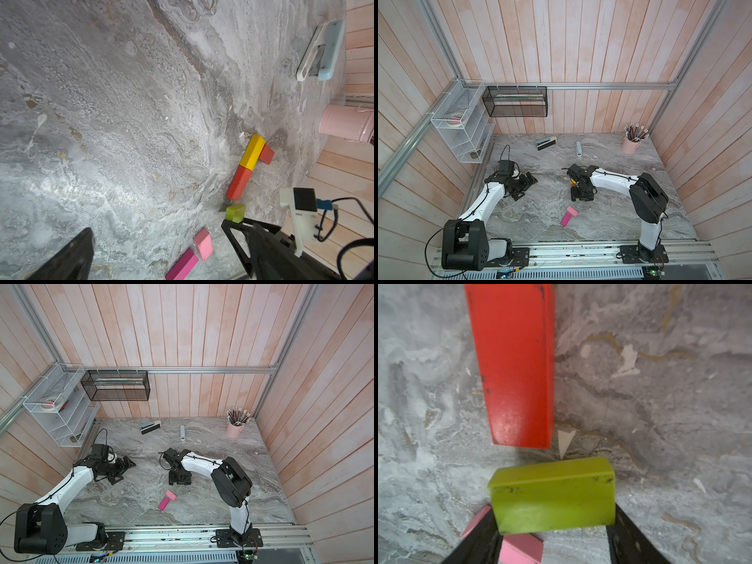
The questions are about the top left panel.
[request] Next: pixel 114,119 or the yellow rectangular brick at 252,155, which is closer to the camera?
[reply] pixel 114,119
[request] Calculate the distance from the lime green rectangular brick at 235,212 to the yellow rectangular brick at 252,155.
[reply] 10 cm
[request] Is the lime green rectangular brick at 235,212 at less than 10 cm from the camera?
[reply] no
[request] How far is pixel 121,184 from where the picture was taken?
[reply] 16 cm
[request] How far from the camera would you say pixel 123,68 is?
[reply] 13 cm
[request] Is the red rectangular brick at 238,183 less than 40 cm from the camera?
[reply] yes
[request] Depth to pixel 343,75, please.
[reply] 56 cm
